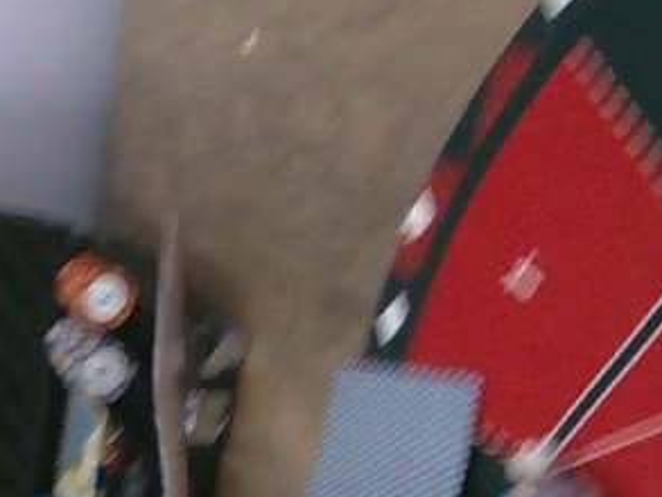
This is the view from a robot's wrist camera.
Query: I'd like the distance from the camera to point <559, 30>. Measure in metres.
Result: 0.302 metres
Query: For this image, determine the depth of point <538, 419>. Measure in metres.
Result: 0.293 metres
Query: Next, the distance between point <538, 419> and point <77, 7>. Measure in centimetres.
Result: 53.4 centimetres
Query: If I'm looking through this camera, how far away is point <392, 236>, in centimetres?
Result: 36.5 centimetres
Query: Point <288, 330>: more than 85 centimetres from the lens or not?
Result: no
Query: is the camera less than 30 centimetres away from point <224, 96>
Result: no
